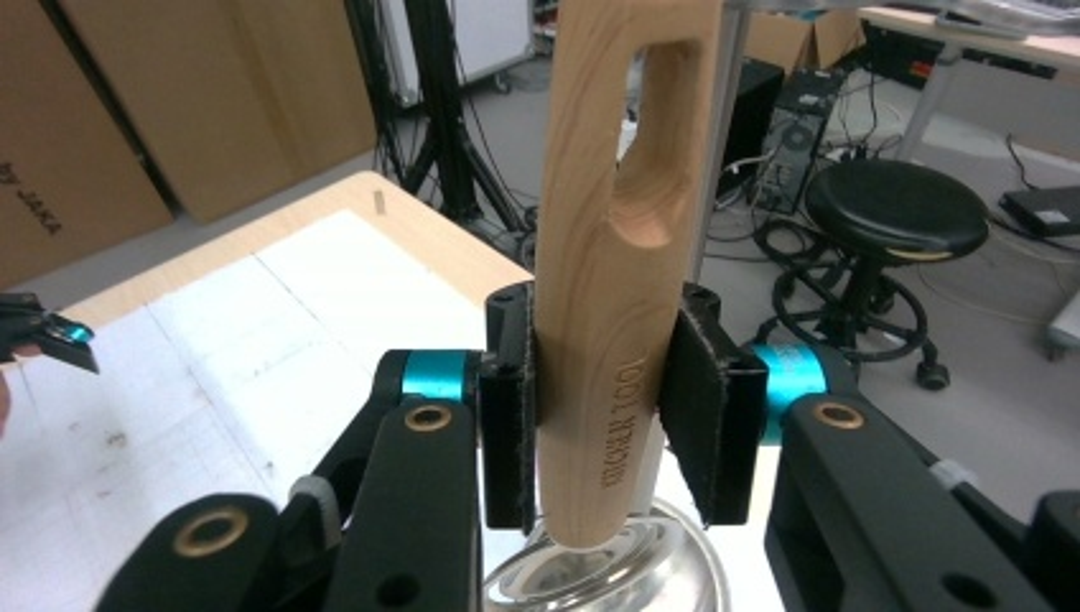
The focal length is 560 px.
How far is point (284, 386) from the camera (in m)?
0.534
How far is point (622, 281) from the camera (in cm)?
8.0
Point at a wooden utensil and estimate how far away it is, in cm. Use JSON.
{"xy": [617, 243], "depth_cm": 7.7}
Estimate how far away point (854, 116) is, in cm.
226.3
